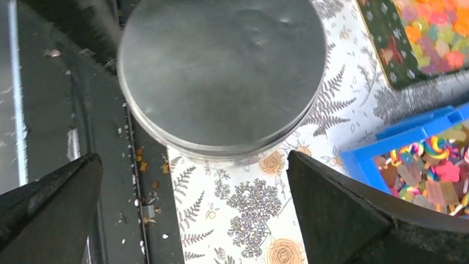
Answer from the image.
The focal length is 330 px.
The straight-line distance between the gripper tips and the blue bin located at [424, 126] is 230 mm.
